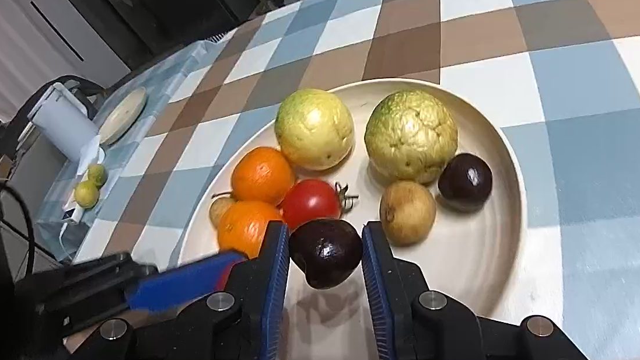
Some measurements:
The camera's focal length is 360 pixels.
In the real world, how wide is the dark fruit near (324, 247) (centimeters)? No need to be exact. 2 cm
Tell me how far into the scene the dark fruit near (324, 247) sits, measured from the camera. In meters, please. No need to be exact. 0.11 m
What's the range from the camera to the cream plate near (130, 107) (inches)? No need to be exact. 34 in
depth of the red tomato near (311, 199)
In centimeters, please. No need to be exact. 18 cm
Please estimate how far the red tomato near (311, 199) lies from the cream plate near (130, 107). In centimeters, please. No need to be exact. 85 cm
